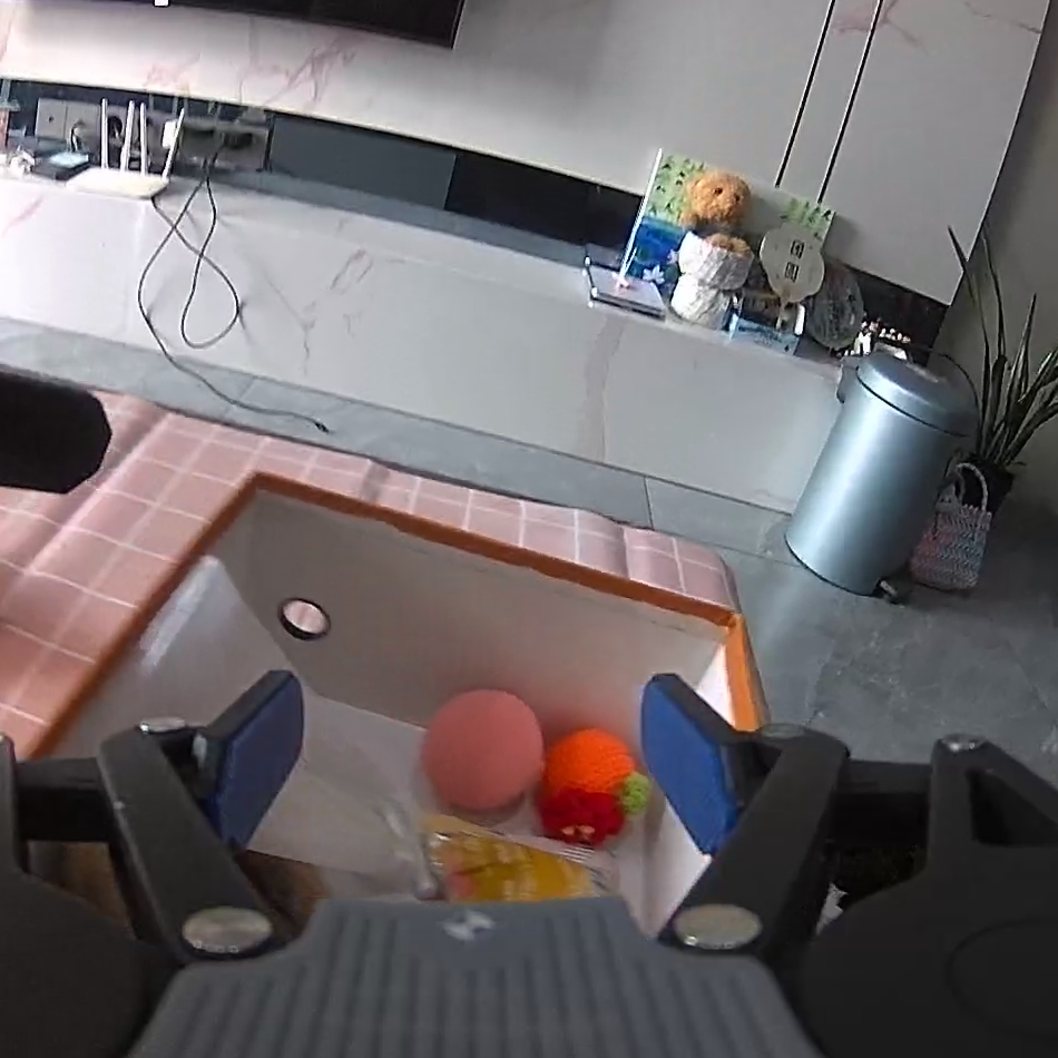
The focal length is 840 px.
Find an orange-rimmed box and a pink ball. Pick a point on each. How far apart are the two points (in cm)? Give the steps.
Orange-rimmed box: at (489, 560), depth ≈ 34.2 cm
Pink ball: at (483, 750), depth ≈ 35.3 cm
Offset in the image plane ≈ 8.4 cm
Depth offset = 35.3 - 34.2 = 1.1 cm
Total distance = √(offset in the image plane² + depth offset²) = √(8.4² + 1.1²) = 8.5 cm
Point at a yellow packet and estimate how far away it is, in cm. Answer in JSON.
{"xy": [511, 867], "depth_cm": 30.5}
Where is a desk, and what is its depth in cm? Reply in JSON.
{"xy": [121, 510], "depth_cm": 49.0}
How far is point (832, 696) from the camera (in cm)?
119.4
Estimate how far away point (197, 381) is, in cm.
157.0
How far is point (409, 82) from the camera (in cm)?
157.0
